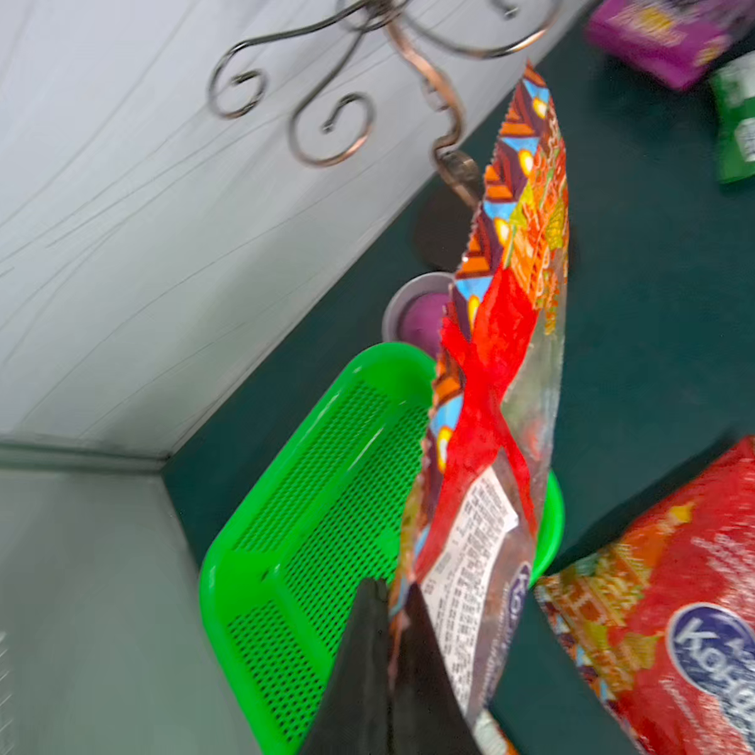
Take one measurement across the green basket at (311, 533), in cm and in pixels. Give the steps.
True size ≈ 40.5 cm
Edges: (232, 688), (415, 348)
Apparent size = √((415 - 232)² + (688 - 348)²) = 386 px
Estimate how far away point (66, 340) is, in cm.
43.9
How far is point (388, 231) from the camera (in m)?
0.61
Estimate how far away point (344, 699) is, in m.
0.06
